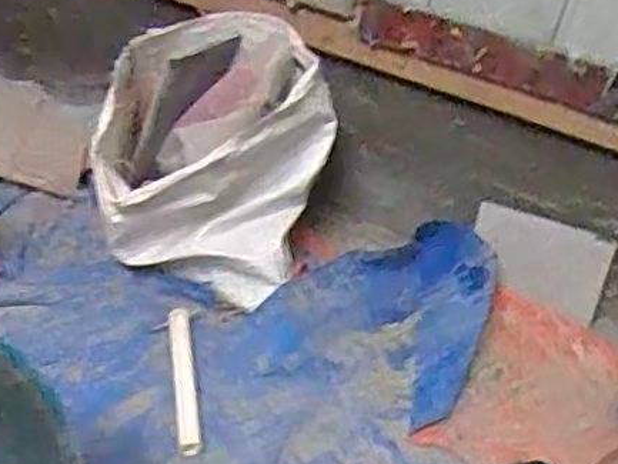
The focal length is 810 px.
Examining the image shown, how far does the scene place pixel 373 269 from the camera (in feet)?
3.752

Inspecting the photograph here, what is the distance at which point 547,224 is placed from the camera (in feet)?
3.500

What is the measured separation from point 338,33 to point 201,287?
371mm

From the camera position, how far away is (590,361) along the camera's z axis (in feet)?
3.419

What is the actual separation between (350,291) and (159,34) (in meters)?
0.416

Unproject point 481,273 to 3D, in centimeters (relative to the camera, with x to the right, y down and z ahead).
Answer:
(22.8, 5.6, 110.9)

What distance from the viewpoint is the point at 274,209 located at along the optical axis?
104.1 cm

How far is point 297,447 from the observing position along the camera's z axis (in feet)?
3.011

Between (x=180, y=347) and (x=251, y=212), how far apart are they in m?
0.191

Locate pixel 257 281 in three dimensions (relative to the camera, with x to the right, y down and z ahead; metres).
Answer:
(-0.066, 0.064, 1.045)

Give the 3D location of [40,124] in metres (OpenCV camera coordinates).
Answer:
(-0.409, -0.164, 1.214)

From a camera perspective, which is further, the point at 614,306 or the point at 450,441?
the point at 614,306

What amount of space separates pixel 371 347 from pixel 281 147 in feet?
0.920

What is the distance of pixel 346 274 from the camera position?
1.121 m

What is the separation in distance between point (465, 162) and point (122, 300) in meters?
0.477

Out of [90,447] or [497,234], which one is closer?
[90,447]

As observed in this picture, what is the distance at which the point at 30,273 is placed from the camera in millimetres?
1047

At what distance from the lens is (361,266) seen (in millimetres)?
1141

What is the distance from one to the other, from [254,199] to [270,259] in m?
0.078

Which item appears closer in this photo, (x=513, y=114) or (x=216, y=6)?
(x=513, y=114)

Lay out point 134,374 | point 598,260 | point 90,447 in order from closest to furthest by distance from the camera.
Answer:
point 90,447 < point 134,374 < point 598,260

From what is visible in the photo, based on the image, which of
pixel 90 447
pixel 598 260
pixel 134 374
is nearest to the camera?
pixel 90 447

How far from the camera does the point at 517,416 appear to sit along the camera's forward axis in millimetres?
1001
